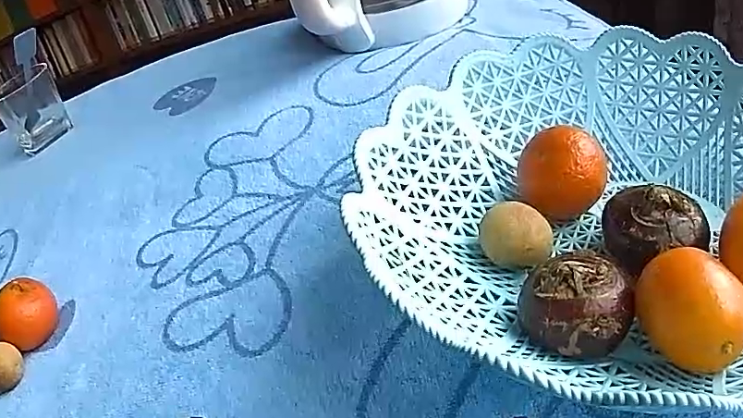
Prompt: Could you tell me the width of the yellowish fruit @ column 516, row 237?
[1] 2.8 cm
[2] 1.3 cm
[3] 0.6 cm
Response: 1

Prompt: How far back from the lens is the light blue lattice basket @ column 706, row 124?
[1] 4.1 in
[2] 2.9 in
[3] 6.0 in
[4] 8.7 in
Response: 4

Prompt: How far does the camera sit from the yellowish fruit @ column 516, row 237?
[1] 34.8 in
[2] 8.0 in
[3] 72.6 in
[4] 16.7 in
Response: 2

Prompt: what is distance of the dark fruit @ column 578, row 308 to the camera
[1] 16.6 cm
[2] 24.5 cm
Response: 1

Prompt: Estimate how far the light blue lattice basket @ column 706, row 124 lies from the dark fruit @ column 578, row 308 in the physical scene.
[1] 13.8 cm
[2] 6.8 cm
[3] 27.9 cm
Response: 1

